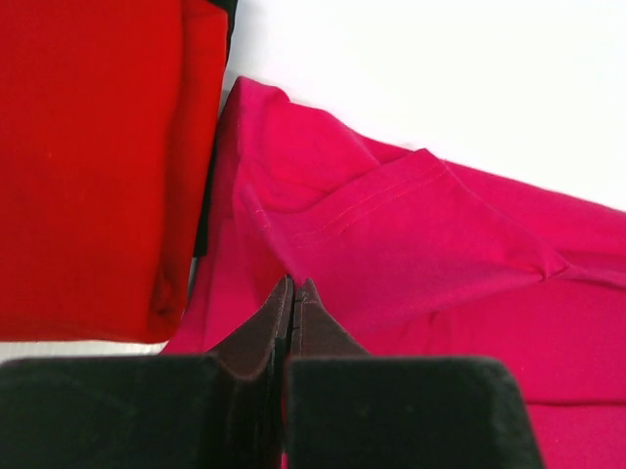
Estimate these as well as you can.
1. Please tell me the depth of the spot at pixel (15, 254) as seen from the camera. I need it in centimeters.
approx. 17.1 cm
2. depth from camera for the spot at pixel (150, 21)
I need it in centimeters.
approx. 18.2 cm
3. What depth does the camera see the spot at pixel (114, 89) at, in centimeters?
approx. 17.9 cm
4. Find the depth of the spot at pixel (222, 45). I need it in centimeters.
approx. 20.5 cm
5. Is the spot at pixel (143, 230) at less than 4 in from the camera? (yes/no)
no
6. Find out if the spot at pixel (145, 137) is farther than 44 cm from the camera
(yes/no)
no
